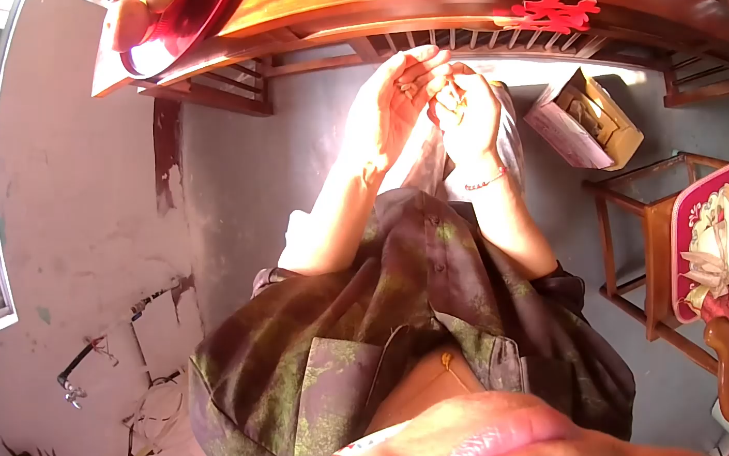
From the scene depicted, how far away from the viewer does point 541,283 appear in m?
0.343

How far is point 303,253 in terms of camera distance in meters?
0.390

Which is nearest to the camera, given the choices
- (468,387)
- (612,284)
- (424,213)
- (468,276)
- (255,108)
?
(468,387)

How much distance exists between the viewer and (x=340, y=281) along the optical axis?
1.174ft

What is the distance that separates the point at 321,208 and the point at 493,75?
2.777ft

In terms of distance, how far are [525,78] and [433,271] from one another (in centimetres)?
90.5

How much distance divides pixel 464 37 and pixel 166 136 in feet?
3.976

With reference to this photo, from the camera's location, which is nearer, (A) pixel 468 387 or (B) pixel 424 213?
(A) pixel 468 387

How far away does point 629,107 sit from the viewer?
2.596 feet

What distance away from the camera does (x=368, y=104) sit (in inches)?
11.83

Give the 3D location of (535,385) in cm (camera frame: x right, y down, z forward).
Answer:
(11.5, 11.4, 18.0)

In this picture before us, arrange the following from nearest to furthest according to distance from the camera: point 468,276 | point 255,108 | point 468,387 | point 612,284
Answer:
point 468,387
point 468,276
point 612,284
point 255,108

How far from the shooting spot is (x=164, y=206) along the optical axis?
1139mm

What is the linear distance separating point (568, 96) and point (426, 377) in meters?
0.868

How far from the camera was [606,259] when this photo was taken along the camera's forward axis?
0.839 m

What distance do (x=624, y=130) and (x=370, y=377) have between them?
94.3cm

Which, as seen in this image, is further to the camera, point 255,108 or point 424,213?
point 255,108

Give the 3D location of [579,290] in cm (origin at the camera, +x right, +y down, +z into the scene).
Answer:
(26.9, 8.8, 33.2)

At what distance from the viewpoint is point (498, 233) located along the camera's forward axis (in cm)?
36.3

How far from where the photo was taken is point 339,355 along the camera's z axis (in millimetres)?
210

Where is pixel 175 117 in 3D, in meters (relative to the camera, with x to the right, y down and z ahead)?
(-0.852, -0.453, 1.162)

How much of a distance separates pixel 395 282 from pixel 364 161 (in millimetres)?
127

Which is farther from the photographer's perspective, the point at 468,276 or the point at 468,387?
the point at 468,276
